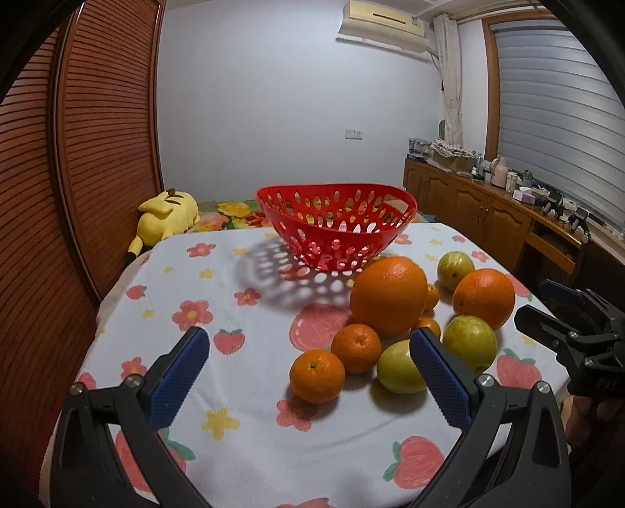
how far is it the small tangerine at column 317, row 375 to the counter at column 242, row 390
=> 7.4cm
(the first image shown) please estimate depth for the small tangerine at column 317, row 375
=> 16.4cm
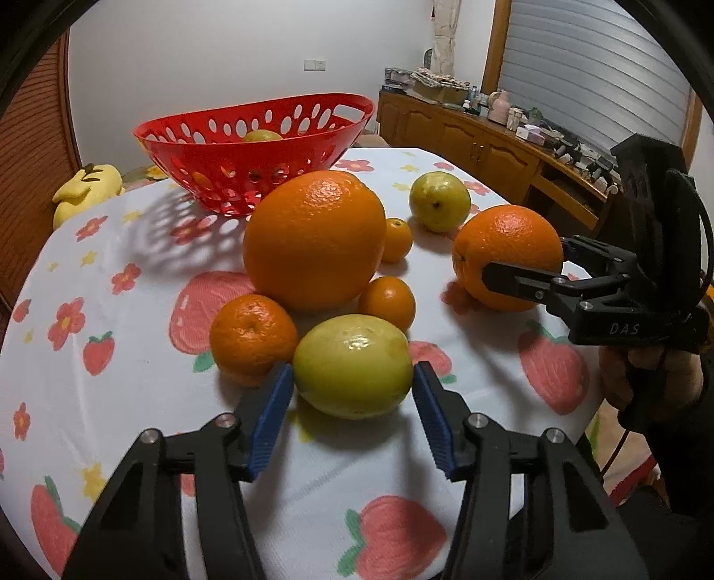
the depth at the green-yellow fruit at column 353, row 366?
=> 10.4cm
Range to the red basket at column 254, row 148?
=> 15.3cm
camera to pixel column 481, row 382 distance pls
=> 15.0cm
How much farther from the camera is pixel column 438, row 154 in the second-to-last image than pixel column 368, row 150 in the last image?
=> 124.4cm
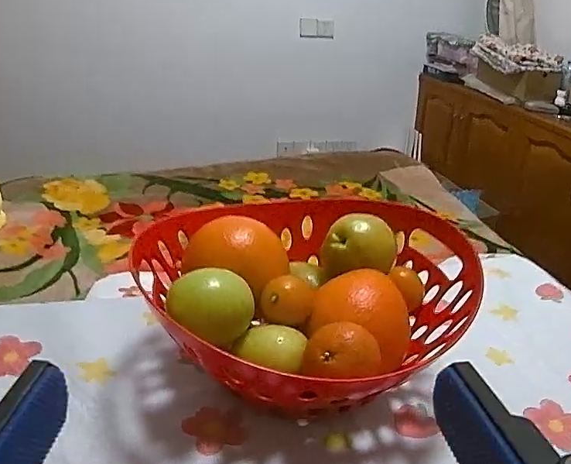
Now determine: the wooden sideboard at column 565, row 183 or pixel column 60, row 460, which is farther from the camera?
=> The wooden sideboard at column 565, row 183
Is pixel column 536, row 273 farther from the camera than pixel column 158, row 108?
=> No
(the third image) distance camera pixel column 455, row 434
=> 10.2cm
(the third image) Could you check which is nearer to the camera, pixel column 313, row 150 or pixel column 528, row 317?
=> Pixel column 528, row 317
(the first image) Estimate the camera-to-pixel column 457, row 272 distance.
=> 28.1cm
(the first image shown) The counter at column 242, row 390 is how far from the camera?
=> 18.4cm
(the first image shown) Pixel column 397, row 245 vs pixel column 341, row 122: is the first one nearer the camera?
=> Yes
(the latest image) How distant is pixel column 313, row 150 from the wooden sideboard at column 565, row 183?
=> 124.4cm
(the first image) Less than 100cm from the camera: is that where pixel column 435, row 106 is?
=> No
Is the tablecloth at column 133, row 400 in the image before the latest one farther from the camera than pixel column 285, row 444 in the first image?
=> No
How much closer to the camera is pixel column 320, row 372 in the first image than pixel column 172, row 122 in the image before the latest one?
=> 5.3cm
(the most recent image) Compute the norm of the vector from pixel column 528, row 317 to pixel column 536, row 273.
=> 10.4cm
